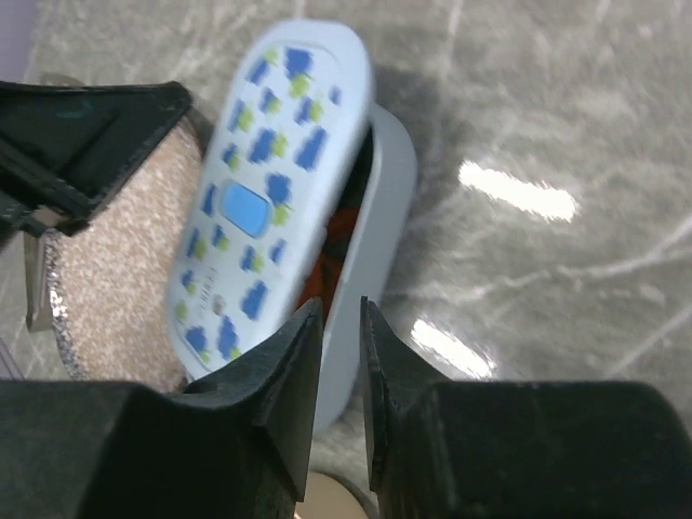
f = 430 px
- Give the depth of pixel column 241, row 196 relative to the camera. [inches]
= 8.3
- Give the depth of pixel column 215, row 235 relative to the camera. [inches]
= 8.7
- Give the depth of pixel column 221, row 98 relative to the camera. [inches]
= 12.1
- Give the depth of pixel column 569, row 60 relative to the camera. [inches]
= 6.9
- Give the depth of pixel column 493, row 291 relative to the camera. [inches]
= 7.6
- Give the depth of pixel column 380, row 275 relative to the camera. [inches]
= 7.9
